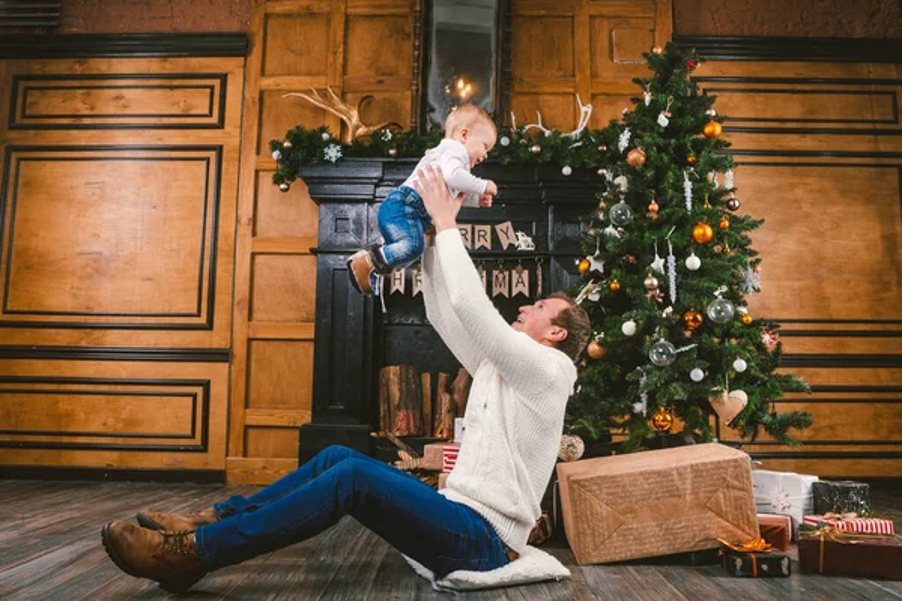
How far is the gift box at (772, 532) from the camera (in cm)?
232.6
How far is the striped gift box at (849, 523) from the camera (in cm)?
214.3
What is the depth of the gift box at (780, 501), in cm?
252.9
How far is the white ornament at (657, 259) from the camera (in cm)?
275.2
